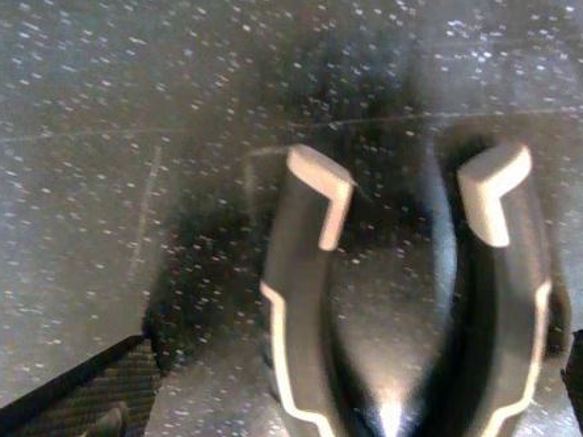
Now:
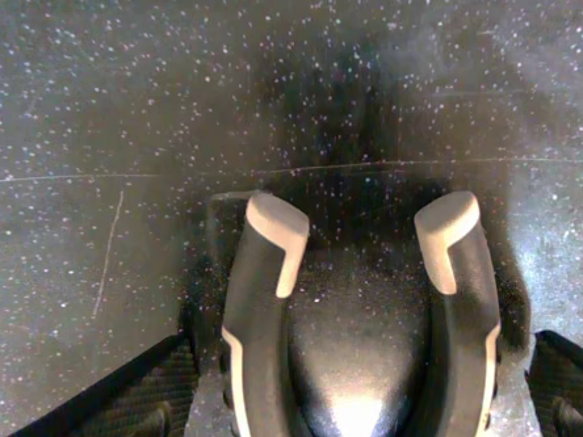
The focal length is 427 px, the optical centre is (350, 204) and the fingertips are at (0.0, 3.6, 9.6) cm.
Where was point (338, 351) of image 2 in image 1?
[377, 315]
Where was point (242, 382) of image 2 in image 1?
[284, 339]
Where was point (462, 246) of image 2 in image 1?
[514, 195]
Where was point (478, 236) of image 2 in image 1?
[529, 188]
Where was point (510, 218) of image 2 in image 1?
[556, 174]
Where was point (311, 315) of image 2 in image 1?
[350, 277]
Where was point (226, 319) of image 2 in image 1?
[267, 275]
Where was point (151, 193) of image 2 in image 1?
[188, 149]
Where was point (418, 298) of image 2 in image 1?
[459, 260]
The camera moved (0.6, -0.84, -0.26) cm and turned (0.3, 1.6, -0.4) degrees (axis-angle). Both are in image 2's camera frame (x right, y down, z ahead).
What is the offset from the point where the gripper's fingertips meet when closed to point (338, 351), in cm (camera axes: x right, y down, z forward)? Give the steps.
In image 1: (377, 315)
Lens distortion: small
Without the rotation = (377, 315) rotated by (-0.3, -1.6, 0.4) degrees = (364, 317)
Shift in y = 317 − 351 = -34 px
Pixels from centre = 317 − 204 = 113 px
Depth = (focal length × move down − pixels from centre × move ahead) / shift = (427 × (-0.84) − 113 × (-0.26)) / (-34) = (-358.68 − (-29.38)) / (-34) = -329.3 / (-34) = 9.7 cm
Right of the camera = (x − centre x) × depth / focal length = (338 − 350) × 9.7 / 427 = -0.3 cm
Down from the camera = (y − centre y) × depth / focal length = (351 − 204) × 9.7 / 427 = 3.3 cm
From the fingertips = (right, down, depth) − fingertips = (-0.3, 3.3, 9.7) − (0.0, 3.6, 9.6) = (-0.3, -0.3, 0.1) cm
Would closing now pinch that exact spot? yes
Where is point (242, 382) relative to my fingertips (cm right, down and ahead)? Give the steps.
In image 1: (284, 339)
Lens distortion: small
Without the rotation = (284, 339) rotated by (-0.3, -1.6, 0.4) degrees = (271, 342)
Shift in y = 342 − 382 = -40 px
Pixels from centre = 342 − 204 = 138 px
Depth = (focal length × move down − pixels from centre × move ahead) / shift = (427 × (-0.84) − 138 × (-0.26)) / (-40) = (-358.68 − (-35.88)) / (-40) = -322.8 / (-40) = 8.1 cm
Right of the camera = (x − centre x) × depth / focal length = (242 − 350) × 8.1 / 427 = -2.0 cm
Down from the camera = (y − centre y) × depth / focal length = (382 − 204) × 8.1 / 427 = 3.4 cm
From the fingertips = (right, down, depth) − fingertips = (-2.0, 3.4, 8.1) − (0.0, 3.6, 9.6) = (-2.0, -0.2, -1.5) cm
Would closing now pinch that exact spot? yes
